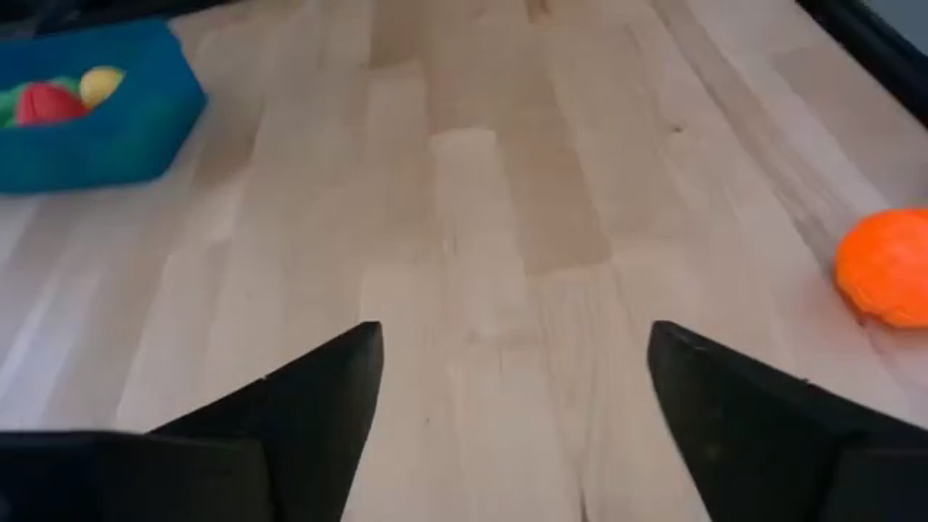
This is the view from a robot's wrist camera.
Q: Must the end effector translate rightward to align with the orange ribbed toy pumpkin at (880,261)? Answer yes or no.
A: Yes
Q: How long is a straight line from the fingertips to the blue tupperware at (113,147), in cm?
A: roughly 36.1 cm
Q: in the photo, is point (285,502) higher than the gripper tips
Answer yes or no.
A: No.
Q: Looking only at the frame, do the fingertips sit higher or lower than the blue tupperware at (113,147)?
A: The fingertips are lower in the frame.
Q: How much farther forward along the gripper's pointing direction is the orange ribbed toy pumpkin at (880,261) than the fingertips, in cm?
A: Estimated 8.5 cm.
